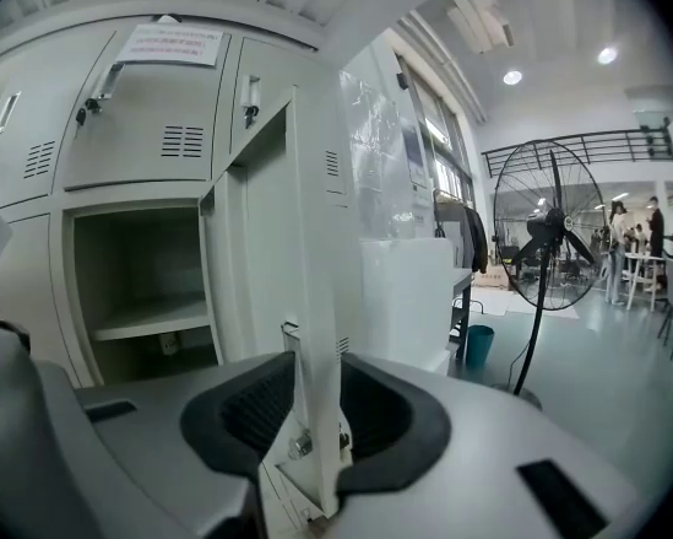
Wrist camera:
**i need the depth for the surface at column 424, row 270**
561 millimeters

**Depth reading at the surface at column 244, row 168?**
156 millimeters

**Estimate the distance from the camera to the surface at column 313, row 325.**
102 millimeters

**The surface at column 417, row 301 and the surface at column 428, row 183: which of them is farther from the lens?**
the surface at column 428, row 183

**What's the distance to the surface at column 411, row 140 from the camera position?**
1476 millimeters

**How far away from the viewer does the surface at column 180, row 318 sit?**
280 millimeters

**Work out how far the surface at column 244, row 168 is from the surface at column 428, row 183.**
1945 millimeters

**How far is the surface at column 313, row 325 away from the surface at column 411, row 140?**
1981 millimeters

